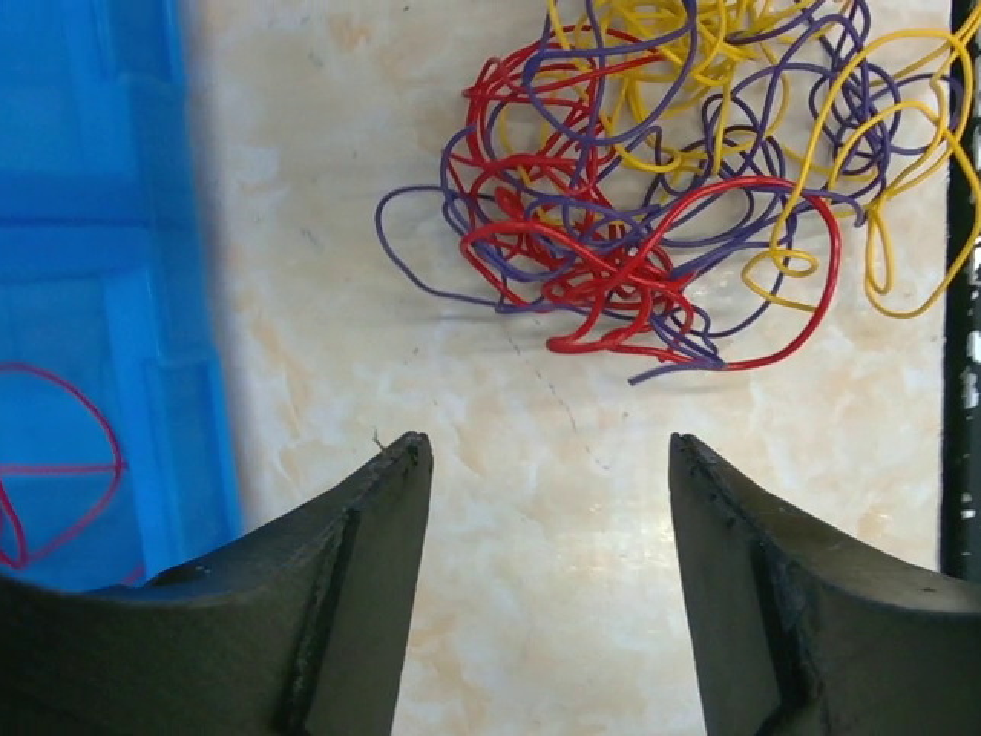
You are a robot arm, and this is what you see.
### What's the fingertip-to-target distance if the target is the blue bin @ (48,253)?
Roughly 13.9 cm.

